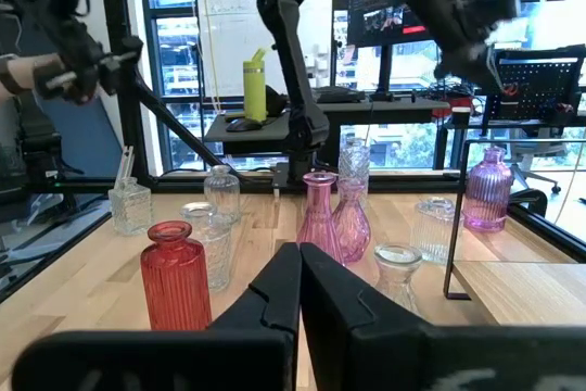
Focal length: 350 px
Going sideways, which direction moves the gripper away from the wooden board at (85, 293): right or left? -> Right.
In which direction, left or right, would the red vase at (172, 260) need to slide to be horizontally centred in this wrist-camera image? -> Right.
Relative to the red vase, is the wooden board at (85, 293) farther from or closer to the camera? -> Farther.
